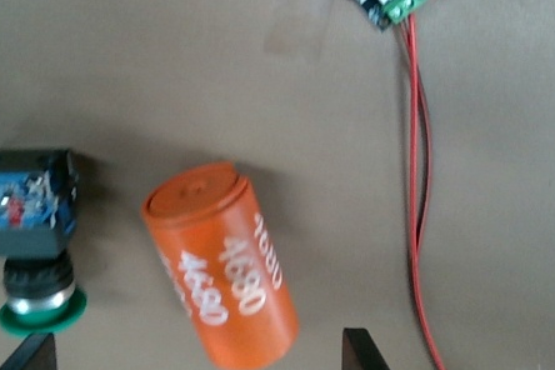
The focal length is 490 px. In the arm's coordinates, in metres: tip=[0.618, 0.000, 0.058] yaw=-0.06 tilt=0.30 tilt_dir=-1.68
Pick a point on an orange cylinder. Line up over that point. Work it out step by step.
Orange cylinder: at (205, 221)
Spot straight below the gripper: (207, 286)
Gap right in the picture ≈ 0.000 m
Gap up in the picture ≈ 0.029 m
Picture right, in the arm's axes = (cos(yaw), sin(yaw)) = (cos(-0.06), sin(-0.06)) = (0.998, -0.060)
Picture up, in the arm's axes = (-sin(yaw), cos(yaw)) = (0.060, 0.998)
Move = gap right * picture right + gap up * picture up = 0.000 * (0.998, -0.060) + 0.029 * (0.060, 0.998) = (0.002, 0.029) m
New position = tip + move = (0.618, 0.000) + (0.002, 0.029) = (0.620, 0.029) m
Length of the move = sqrt(0.002^2 + 0.029^2) = 0.029 m
Lined up already (within 0.02 m)? 0.029 >= 0.02, so no
